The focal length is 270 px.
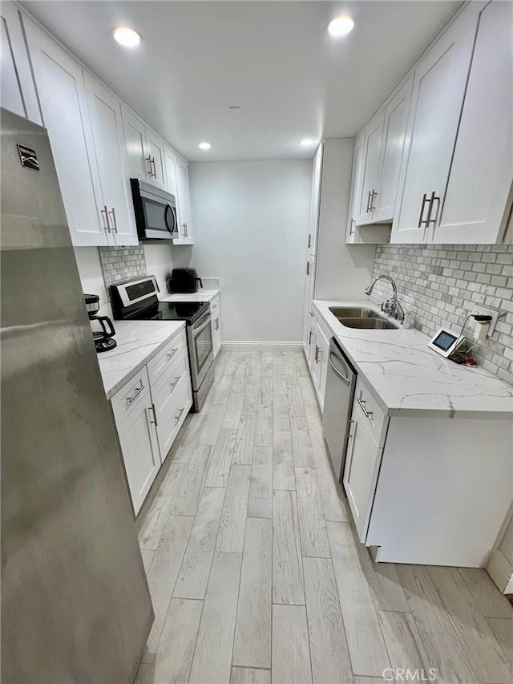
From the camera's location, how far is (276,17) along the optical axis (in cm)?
115

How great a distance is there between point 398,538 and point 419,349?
974 millimetres

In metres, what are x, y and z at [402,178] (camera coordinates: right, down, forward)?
(0.87, -0.97, 1.63)

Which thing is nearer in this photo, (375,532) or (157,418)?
(375,532)

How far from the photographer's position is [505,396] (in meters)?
1.10

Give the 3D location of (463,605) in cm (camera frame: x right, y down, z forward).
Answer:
(91, 116, 120)

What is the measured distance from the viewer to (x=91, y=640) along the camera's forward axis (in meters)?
0.72

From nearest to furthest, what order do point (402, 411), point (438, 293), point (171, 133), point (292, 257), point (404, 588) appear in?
1. point (402, 411)
2. point (404, 588)
3. point (438, 293)
4. point (171, 133)
5. point (292, 257)

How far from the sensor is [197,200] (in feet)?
11.5

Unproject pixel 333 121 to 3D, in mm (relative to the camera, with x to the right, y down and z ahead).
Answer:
(621, -1770, 2195)

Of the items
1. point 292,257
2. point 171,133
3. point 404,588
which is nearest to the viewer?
point 404,588

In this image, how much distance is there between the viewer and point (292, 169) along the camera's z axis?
132 inches

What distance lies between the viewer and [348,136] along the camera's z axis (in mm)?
2512

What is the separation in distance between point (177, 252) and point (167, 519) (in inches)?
123

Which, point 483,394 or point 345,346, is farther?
point 345,346

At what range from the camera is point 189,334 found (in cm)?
233

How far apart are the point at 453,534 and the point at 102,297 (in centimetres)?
259

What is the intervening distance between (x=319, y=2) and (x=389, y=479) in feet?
6.47

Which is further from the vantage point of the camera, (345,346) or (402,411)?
(345,346)

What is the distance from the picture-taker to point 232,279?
3785 millimetres

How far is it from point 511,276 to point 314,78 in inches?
59.9

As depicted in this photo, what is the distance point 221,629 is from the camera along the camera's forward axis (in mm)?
1141

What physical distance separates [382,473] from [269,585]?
2.51 feet
